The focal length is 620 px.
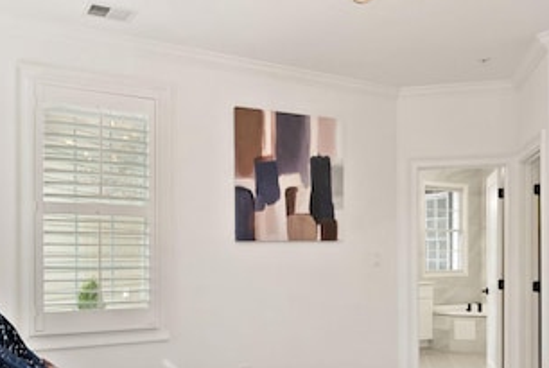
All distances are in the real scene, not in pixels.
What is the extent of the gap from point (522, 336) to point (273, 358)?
205 centimetres

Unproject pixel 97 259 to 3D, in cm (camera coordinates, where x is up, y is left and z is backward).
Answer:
(-47, 111, -375)

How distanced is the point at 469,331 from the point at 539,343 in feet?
8.02

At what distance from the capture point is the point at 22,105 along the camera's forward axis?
11.8 feet

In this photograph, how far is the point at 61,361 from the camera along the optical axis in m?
3.60

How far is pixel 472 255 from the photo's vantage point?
8.13 m

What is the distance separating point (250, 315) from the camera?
4.43m

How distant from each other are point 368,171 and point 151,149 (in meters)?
1.95

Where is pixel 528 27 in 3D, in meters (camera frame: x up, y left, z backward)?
(0.95, -1.56, -4.07)

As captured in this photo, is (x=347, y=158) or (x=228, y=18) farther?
(x=347, y=158)

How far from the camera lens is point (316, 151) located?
490cm

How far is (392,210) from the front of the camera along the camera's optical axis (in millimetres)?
5287

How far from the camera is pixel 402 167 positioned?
17.6 ft

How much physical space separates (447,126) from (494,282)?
4.60 feet

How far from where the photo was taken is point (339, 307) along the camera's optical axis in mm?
4903

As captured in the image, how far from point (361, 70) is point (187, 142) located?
152 centimetres

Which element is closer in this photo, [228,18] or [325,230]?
[228,18]

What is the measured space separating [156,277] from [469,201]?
526 cm

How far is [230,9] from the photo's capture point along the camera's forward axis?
3619 mm

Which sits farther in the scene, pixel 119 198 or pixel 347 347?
pixel 347 347

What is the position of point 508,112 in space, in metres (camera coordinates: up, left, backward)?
(0.56, -1.87, -5.23)
